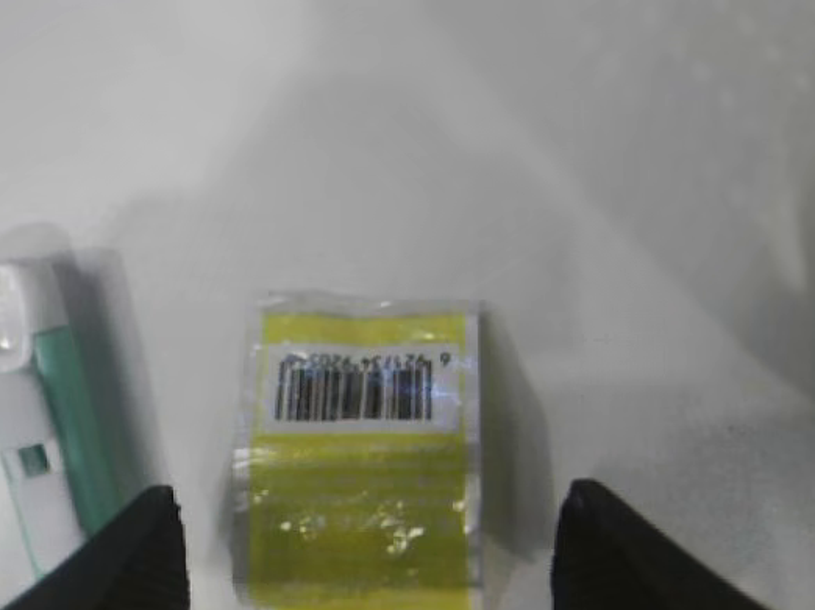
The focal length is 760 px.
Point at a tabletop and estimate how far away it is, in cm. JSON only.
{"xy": [336, 141], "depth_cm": 12.6}
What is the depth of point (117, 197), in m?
0.13
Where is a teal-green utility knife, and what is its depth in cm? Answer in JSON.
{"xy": [55, 453], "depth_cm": 12.1}
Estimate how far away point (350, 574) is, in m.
0.12
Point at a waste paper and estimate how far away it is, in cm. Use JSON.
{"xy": [363, 531], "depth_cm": 11.6}
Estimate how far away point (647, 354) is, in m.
0.12
